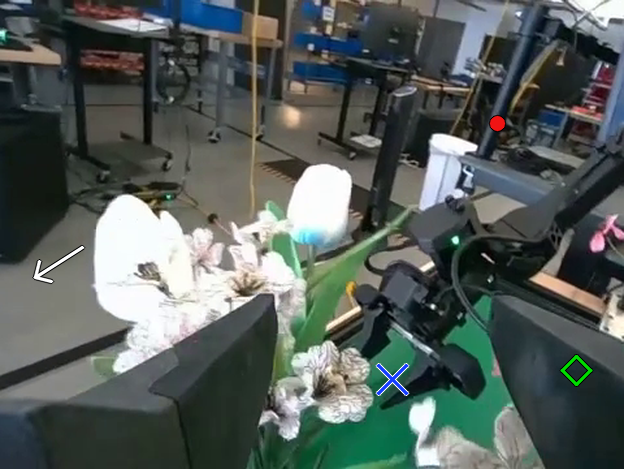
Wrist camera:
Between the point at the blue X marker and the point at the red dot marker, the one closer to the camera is the point at the blue X marker.
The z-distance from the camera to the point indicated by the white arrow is six feet.
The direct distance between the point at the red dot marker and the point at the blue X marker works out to three feet.
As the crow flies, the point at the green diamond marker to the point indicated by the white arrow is eight feet.
